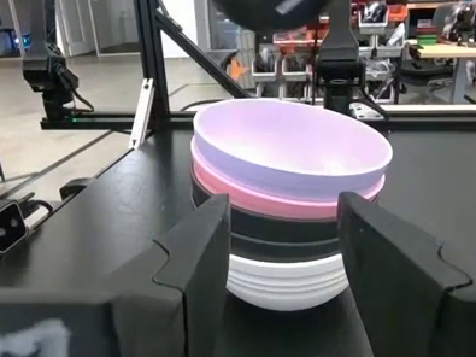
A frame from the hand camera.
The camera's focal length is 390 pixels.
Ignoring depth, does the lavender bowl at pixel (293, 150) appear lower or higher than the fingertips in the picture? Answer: In the picture, the lavender bowl at pixel (293, 150) appears higher than the fingertips.
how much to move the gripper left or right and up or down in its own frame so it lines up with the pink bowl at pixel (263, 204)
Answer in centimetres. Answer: To line the gripper up with the pink bowl at pixel (263, 204) in its own frame, it should move 0.1 centimetres to the right and 7.0 centimetres down.
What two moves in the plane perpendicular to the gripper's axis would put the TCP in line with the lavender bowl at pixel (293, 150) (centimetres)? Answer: To center the lavender bowl at pixel (293, 150) on the tool axis, the gripper moves 3.3 centimetres to the right and 7.6 centimetres down.
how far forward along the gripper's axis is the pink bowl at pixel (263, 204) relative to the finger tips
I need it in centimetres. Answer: 12.6 centimetres along the approach axis.
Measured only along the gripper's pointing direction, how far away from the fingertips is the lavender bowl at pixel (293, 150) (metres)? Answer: Around 0.236 metres to go.
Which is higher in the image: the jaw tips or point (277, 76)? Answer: In the image, point (277, 76) appears higher than the jaw tips.
